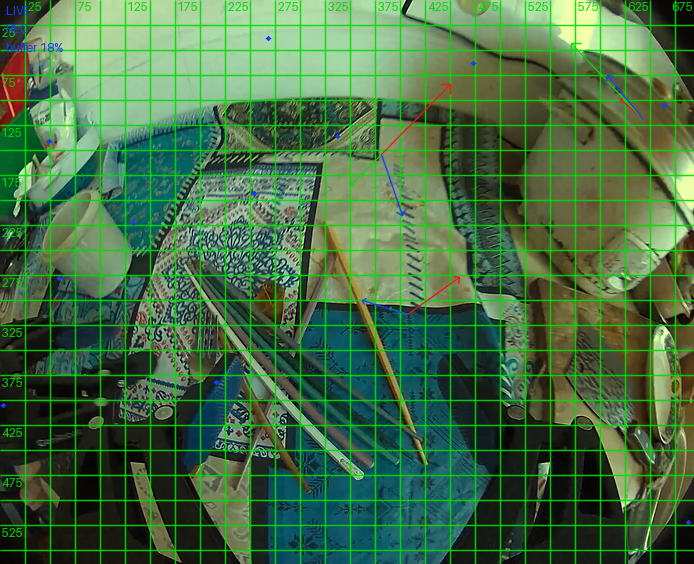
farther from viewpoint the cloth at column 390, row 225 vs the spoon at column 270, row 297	the cloth
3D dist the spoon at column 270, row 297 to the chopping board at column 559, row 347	28.5 centimetres
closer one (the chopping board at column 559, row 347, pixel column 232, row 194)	the chopping board at column 559, row 347
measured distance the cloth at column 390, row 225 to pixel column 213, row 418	24.4 centimetres
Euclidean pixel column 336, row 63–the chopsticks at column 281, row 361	36.0 centimetres
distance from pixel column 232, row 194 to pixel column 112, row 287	18.2 centimetres
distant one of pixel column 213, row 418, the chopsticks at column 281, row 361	the chopsticks at column 281, row 361
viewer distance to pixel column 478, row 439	6.9 centimetres
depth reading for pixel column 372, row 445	17.3 centimetres
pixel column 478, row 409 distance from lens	7.3 centimetres
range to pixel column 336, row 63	26.4 centimetres
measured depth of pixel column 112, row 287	21.7 centimetres
